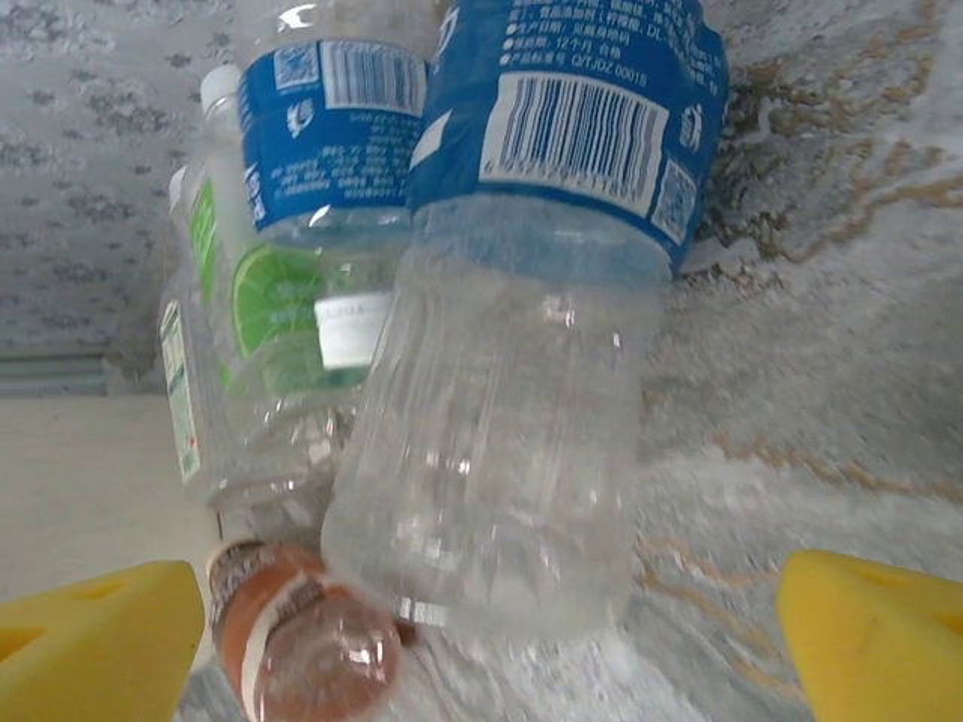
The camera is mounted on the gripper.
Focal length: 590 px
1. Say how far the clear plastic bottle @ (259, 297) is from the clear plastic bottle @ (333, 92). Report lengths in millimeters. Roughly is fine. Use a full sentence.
The segment joining the clear plastic bottle @ (259, 297) and the clear plastic bottle @ (333, 92) has a length of 73 mm.
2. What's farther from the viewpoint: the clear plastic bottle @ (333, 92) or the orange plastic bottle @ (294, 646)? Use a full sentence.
Of the clear plastic bottle @ (333, 92) and the orange plastic bottle @ (294, 646), the one farther from the camera is the orange plastic bottle.
